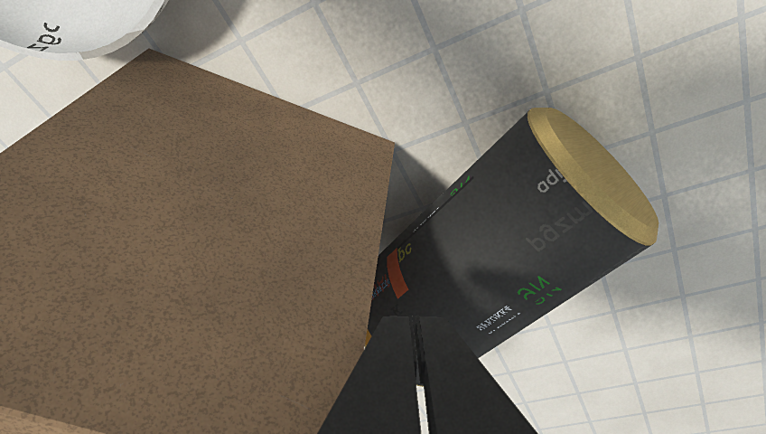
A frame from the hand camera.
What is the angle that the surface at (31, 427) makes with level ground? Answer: 0 degrees
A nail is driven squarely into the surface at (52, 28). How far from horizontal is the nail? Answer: 34 degrees
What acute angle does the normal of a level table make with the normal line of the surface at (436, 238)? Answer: 66 degrees
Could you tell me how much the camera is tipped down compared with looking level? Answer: 52 degrees
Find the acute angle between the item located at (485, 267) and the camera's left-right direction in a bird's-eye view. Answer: 53 degrees
